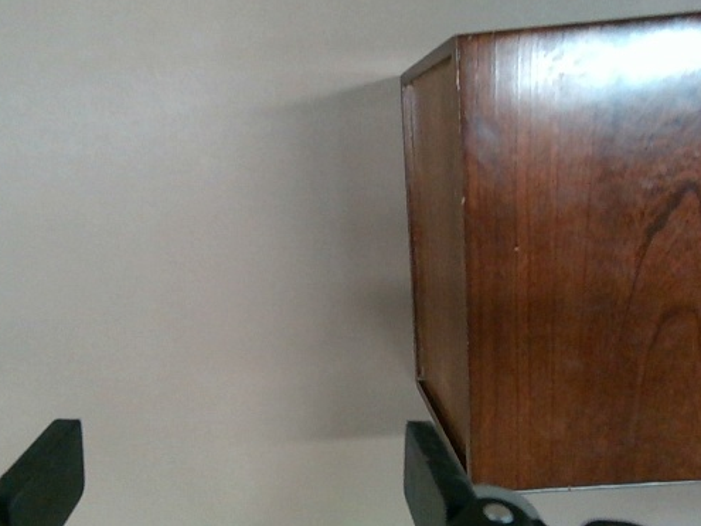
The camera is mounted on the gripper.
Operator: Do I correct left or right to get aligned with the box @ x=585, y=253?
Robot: right
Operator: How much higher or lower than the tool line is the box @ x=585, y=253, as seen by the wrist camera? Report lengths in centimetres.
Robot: 3.5 up
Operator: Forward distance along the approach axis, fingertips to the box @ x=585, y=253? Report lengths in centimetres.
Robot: 23.3
